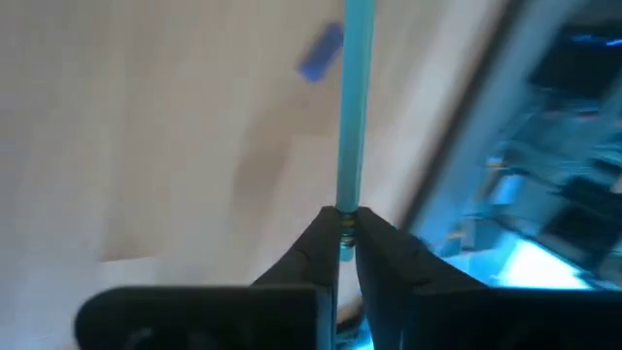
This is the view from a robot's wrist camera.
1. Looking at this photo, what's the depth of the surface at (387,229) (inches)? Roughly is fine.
That's 3in.
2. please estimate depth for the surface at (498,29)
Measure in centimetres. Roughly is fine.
Estimated at 38cm.
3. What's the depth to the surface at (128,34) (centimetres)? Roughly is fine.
18cm from the camera.
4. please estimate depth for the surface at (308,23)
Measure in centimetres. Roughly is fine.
I'd say 24cm.
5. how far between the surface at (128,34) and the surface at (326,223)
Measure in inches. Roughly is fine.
Roughly 7in.
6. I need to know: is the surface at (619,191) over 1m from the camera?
yep
